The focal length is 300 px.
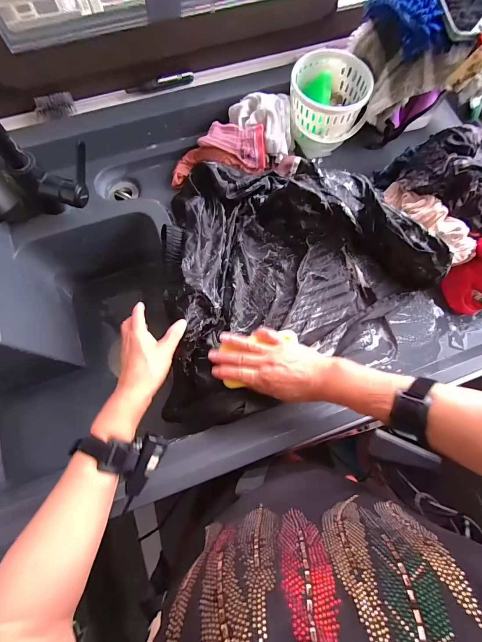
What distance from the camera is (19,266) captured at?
51.2 centimetres

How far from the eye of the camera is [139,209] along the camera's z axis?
1.767 feet

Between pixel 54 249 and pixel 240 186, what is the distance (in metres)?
0.355

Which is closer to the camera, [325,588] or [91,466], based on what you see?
[325,588]

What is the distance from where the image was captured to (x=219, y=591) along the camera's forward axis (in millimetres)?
195

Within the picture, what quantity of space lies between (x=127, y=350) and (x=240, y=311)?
0.606 ft

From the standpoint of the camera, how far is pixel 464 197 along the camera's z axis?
450 millimetres

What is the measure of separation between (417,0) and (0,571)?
0.843m

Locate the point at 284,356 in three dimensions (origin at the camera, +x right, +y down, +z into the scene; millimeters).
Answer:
(61, 50, 420)

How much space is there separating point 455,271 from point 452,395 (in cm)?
24.7

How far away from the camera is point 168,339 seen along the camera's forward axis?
413mm

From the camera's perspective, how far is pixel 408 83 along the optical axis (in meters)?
0.467

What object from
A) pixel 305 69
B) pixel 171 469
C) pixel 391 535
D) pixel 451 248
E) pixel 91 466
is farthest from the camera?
pixel 305 69

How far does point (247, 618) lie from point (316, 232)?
1.624 feet

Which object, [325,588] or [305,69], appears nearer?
[325,588]

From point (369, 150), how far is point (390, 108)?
101 mm

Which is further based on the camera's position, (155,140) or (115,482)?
(155,140)

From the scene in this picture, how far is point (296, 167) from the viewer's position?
0.555 m

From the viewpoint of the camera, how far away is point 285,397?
1.362ft

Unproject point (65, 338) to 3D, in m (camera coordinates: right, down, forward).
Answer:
(-0.339, 0.033, 0.581)

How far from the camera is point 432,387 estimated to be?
340 mm

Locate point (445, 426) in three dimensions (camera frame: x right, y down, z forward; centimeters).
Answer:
(21.1, 10.9, 31.1)

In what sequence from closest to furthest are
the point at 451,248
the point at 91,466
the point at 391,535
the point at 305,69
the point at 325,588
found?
the point at 325,588, the point at 391,535, the point at 91,466, the point at 451,248, the point at 305,69
